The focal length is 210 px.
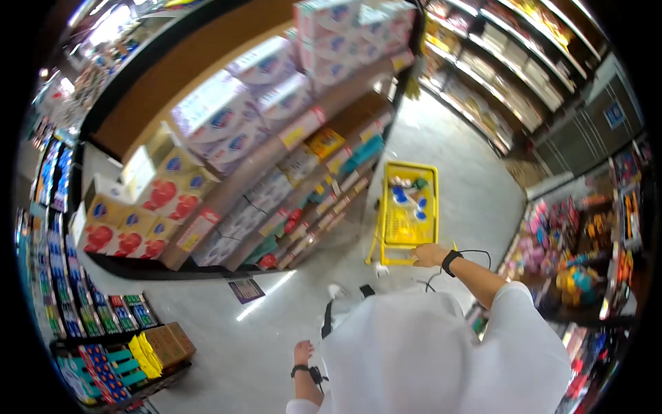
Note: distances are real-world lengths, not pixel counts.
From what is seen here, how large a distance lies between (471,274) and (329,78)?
0.485 m

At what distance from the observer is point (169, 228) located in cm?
26.3

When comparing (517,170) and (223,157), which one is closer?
(223,157)

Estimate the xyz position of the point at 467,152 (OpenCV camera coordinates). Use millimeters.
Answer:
(1182, -508, 1558)

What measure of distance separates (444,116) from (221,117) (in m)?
2.007

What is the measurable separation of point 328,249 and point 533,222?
181.5cm

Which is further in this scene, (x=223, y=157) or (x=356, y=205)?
(x=356, y=205)

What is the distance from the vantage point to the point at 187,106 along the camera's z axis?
201 mm

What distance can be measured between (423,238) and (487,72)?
1481 millimetres

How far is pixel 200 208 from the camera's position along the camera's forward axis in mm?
296

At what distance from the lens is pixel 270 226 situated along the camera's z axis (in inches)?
22.27

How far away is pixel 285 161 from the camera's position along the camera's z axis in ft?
1.710

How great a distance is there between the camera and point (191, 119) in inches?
7.71

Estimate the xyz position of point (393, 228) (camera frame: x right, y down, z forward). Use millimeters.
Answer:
(335, 105, 1159)

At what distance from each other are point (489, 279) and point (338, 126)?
56.3 cm

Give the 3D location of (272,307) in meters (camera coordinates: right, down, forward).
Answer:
(-0.434, 0.683, 1.315)

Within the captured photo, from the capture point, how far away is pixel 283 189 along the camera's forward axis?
501 millimetres

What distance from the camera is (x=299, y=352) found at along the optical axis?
0.594 m

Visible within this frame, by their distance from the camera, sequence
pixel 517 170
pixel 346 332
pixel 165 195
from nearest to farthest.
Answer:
1. pixel 165 195
2. pixel 346 332
3. pixel 517 170

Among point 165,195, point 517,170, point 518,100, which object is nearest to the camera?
point 165,195

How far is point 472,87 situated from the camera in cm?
149.3

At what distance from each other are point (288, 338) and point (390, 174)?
115.1 centimetres
